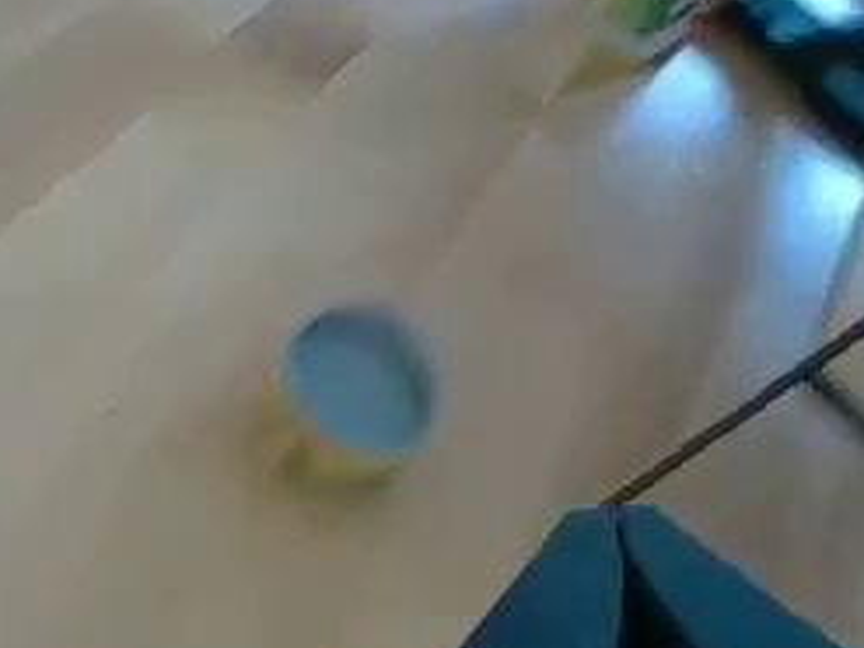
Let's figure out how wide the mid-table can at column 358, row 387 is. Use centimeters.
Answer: 6.5 centimeters.
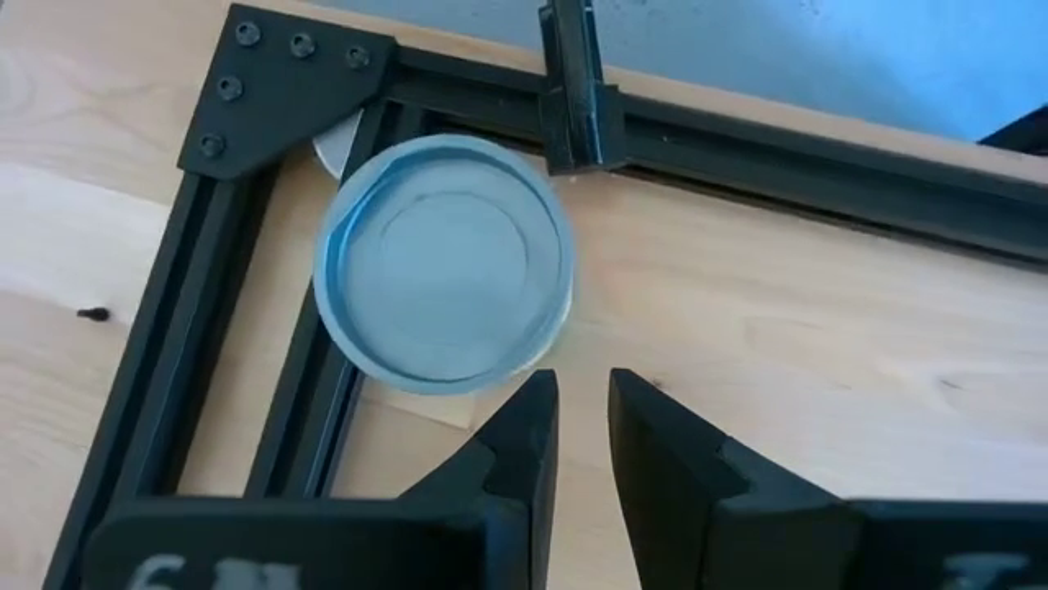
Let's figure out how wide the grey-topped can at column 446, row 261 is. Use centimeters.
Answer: 6.3 centimeters.
